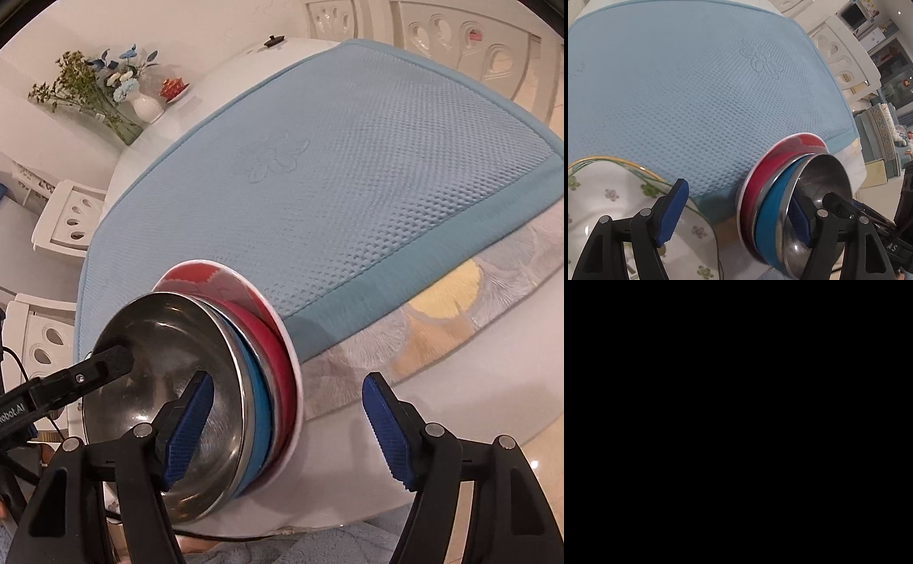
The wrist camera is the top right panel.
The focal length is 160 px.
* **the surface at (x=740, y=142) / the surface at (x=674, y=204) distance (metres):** 0.13
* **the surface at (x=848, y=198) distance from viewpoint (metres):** 0.13
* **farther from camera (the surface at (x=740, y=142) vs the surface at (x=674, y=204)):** surface at (x=740, y=142)
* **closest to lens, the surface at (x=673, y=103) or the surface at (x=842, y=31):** surface at (x=673, y=103)
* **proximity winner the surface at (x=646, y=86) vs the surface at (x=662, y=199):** surface at (x=662, y=199)
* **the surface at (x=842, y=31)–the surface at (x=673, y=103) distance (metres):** 0.62
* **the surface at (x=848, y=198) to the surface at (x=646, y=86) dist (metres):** 0.27
